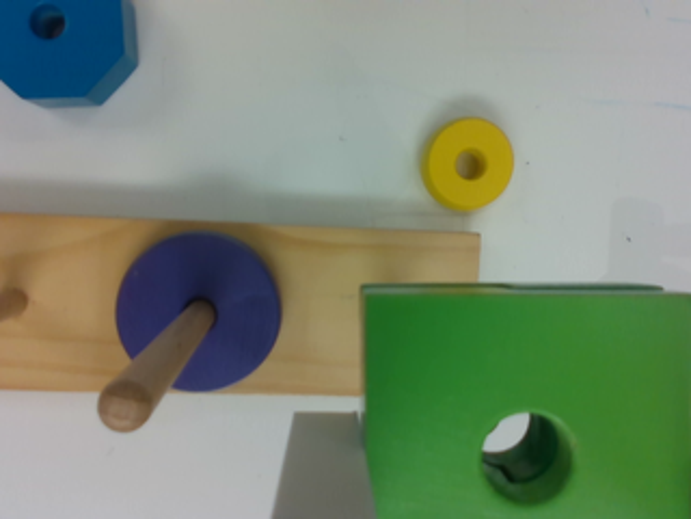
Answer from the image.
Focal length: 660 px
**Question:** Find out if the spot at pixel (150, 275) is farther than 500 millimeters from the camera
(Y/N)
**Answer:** N

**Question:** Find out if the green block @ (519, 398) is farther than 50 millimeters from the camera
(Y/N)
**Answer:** Y

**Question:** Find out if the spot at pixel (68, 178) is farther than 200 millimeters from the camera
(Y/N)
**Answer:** Y

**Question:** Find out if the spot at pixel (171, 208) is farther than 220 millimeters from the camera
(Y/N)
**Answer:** Y

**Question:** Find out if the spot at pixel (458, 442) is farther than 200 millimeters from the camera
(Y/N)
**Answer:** N

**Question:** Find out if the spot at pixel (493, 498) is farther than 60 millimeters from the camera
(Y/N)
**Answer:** Y

